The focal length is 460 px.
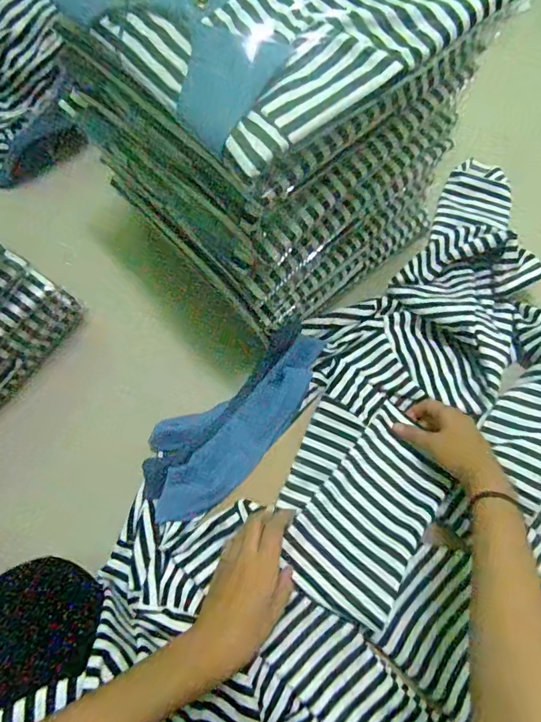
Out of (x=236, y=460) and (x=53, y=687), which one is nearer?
(x=53, y=687)

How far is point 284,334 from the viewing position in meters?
0.50

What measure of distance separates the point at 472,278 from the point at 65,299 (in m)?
0.47

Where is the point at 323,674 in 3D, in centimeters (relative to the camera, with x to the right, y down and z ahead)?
(5.0, 28.4, 42.6)

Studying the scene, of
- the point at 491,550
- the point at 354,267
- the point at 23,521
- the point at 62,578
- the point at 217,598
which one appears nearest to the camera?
the point at 491,550

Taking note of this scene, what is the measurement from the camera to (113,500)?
652 millimetres

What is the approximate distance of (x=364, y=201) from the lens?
42.5 cm

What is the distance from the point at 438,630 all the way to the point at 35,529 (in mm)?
483

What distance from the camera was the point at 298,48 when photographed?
0.31 meters

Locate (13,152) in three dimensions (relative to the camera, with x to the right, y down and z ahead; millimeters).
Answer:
(-349, -288, 646)

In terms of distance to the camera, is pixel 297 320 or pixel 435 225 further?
pixel 435 225

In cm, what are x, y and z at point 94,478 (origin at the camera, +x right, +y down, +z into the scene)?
(-23.3, 15.7, 64.2)

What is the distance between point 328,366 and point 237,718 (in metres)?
0.33

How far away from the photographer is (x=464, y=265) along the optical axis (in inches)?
20.97

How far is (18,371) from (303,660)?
0.42 metres

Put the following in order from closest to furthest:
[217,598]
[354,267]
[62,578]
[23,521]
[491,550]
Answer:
[491,550] → [217,598] → [62,578] → [354,267] → [23,521]

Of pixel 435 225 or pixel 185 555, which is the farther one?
pixel 435 225

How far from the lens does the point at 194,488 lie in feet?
1.56

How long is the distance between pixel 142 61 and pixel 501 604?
45.5 centimetres

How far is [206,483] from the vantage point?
0.48 m

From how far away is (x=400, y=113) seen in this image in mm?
362

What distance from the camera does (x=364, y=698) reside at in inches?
16.35

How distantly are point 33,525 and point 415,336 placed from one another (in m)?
0.52
